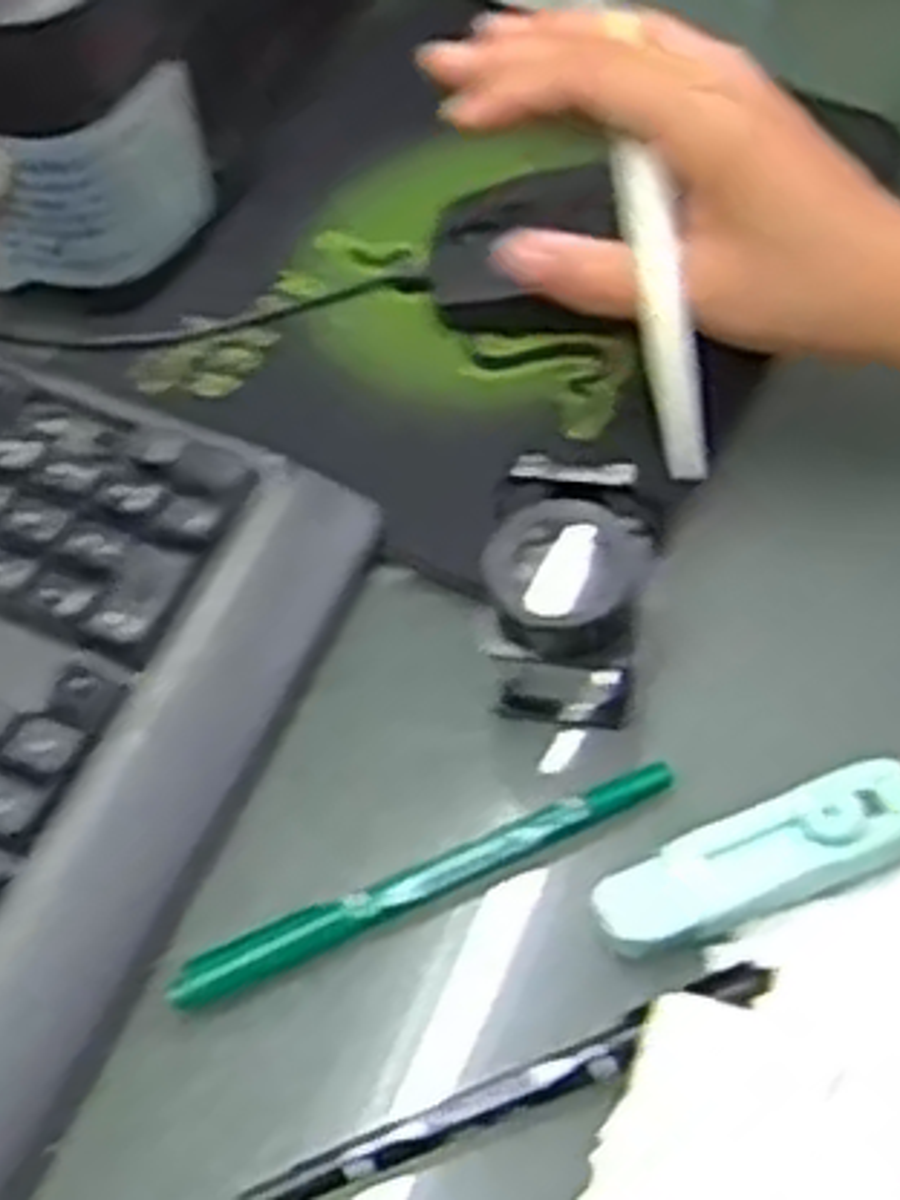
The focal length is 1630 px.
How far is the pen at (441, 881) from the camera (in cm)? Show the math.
Edges: (165, 997), (671, 768)
True size parallel to the image plane ≈ 14.1 cm
Size in the image = sqrt((671 - 165)^2 + (997 - 768)^2) = 555 px
Depth = focal length * true size / size in the image = 1630 * 14.1 / 555 = 41.4 cm
